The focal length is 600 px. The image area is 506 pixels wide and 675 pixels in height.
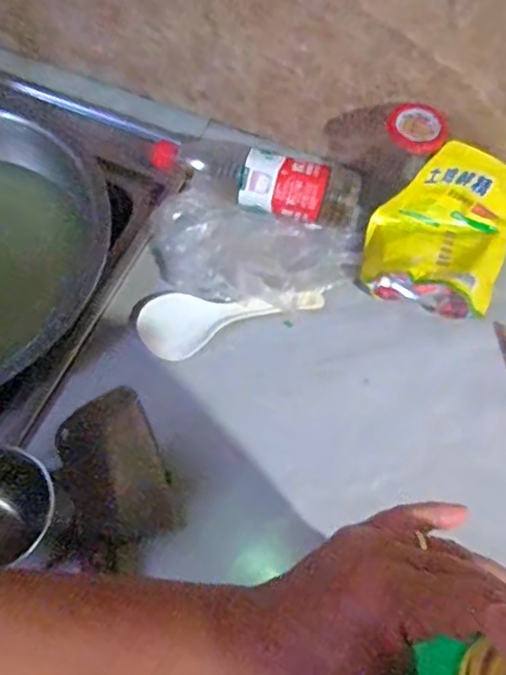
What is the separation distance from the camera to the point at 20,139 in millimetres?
700

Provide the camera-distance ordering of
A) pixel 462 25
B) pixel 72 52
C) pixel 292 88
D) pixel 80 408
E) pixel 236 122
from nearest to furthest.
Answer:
1. pixel 462 25
2. pixel 80 408
3. pixel 292 88
4. pixel 236 122
5. pixel 72 52

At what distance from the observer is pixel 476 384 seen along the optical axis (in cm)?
58.8

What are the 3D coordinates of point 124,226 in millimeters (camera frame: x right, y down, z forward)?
(-156, -135, 723)

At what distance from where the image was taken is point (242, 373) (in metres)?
0.591

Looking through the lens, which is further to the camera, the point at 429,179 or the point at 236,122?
the point at 236,122

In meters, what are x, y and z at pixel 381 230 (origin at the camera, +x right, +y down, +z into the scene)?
(0.140, -0.117, 0.644)

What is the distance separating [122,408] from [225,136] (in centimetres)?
36.8

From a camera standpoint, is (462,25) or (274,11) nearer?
(462,25)

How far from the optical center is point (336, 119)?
664 millimetres

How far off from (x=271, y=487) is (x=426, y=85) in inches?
16.36

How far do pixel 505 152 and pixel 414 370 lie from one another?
24.6cm

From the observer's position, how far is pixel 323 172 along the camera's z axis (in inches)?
24.57

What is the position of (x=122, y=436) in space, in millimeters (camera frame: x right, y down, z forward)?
(-124, 94, 574)

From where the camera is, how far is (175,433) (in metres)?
0.576

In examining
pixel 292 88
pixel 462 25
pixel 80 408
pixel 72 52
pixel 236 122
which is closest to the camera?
pixel 462 25

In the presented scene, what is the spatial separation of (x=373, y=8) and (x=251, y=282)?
0.910ft

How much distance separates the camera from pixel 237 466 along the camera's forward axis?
0.556 metres

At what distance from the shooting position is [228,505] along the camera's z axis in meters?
0.542

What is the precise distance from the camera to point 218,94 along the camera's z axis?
27.60 inches

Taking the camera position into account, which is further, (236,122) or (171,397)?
(236,122)

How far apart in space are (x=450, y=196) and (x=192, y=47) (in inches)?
13.28

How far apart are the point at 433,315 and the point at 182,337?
26.2 cm
